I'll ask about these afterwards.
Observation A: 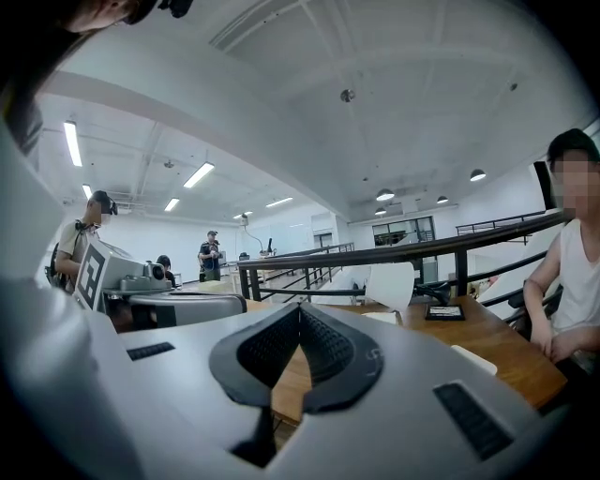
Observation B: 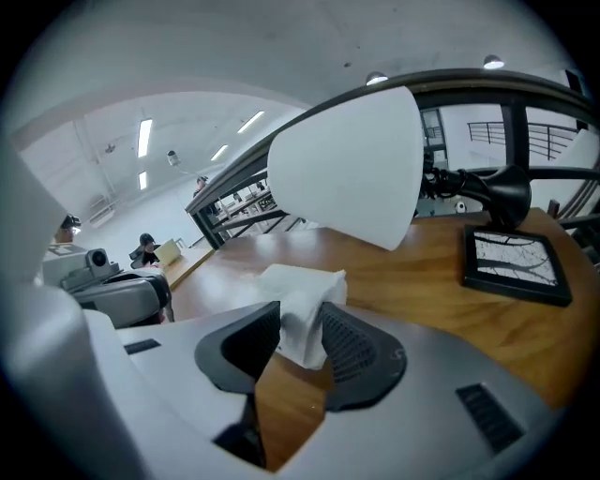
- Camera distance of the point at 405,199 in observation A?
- about 5.10m
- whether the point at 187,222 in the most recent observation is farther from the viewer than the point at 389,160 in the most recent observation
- yes
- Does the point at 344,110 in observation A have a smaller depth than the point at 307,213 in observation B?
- no
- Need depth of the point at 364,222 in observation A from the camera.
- about 6.40m
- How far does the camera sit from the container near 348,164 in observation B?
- about 0.11m
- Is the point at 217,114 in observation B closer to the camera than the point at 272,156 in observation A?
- no
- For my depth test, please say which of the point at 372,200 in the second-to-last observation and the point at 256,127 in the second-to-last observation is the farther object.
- the point at 372,200 in the second-to-last observation
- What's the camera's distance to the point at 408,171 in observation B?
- about 0.08m
